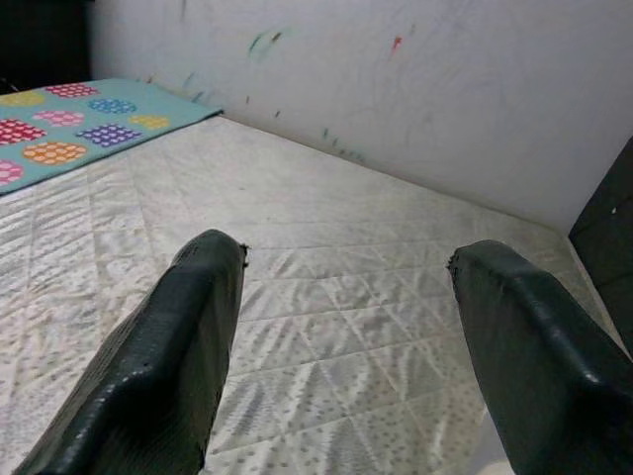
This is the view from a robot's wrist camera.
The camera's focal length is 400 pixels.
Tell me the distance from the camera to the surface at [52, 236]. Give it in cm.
70.2 centimetres
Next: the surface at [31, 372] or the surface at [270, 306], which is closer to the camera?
The surface at [31, 372]
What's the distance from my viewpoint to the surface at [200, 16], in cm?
127.2 centimetres
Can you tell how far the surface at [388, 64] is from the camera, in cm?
116.0 centimetres
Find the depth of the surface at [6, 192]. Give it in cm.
77.2 centimetres
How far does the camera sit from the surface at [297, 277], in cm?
74.8 centimetres
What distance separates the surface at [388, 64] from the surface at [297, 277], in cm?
74.7 centimetres
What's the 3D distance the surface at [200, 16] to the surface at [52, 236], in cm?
90.8 centimetres
